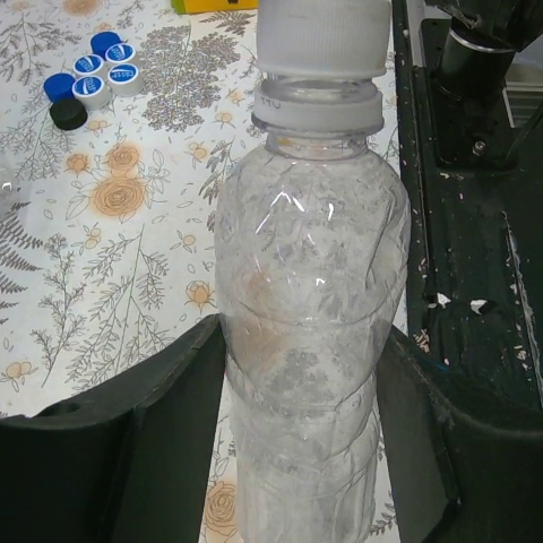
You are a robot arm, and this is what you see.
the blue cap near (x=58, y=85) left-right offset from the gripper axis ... Left: 23.1cm.
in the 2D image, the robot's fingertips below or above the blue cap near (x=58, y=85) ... Below.
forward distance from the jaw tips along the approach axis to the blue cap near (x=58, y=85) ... 31.6cm.
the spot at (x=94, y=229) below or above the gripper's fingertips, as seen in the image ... Above.
